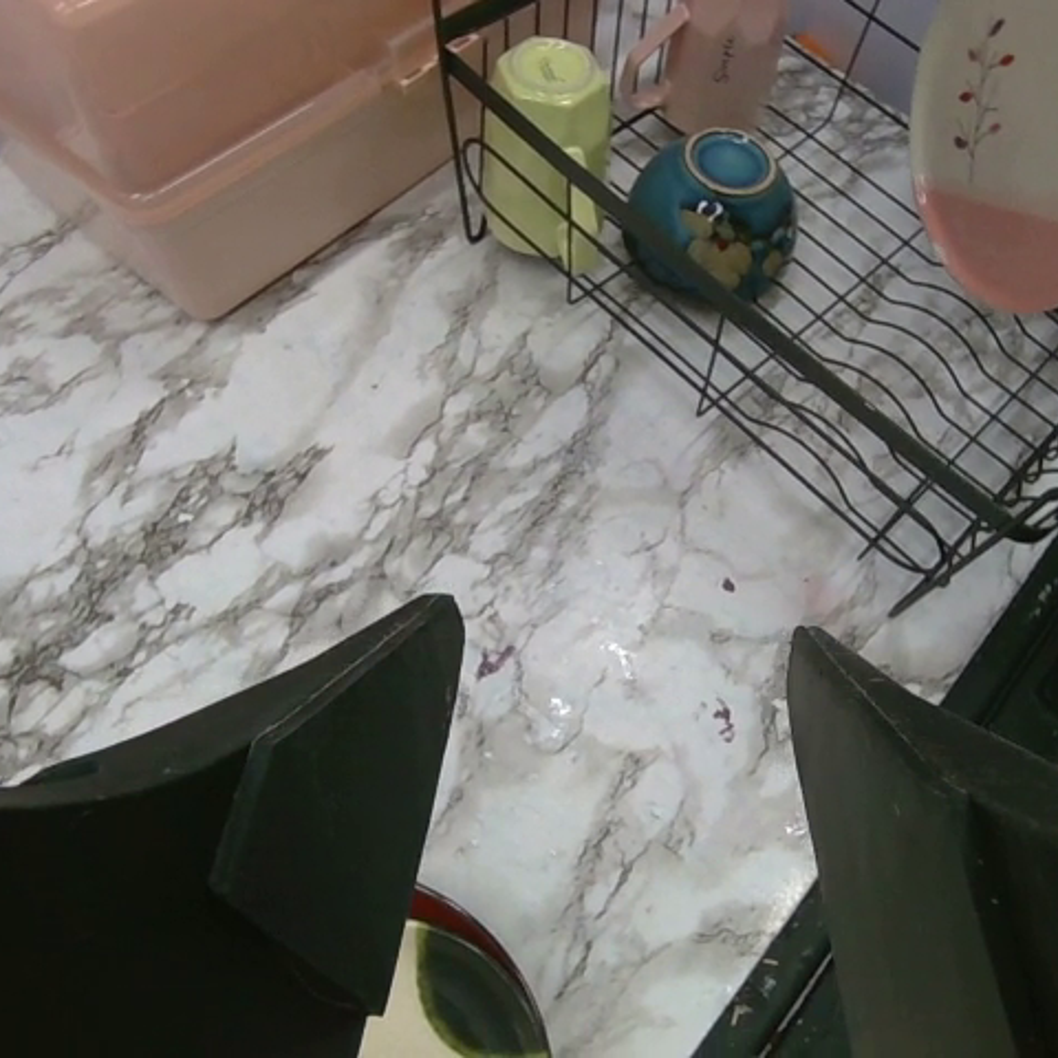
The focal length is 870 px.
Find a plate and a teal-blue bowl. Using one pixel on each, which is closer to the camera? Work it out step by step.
Plate: at (1037, 177), depth ≈ 46.9 cm
Teal-blue bowl: at (713, 188), depth ≈ 53.6 cm
Comparison: 46.9 < 53.6
Answer: plate
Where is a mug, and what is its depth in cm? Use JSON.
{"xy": [724, 42], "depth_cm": 57.9}
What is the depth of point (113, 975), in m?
0.065
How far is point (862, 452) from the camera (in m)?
0.578
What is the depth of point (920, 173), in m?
0.532
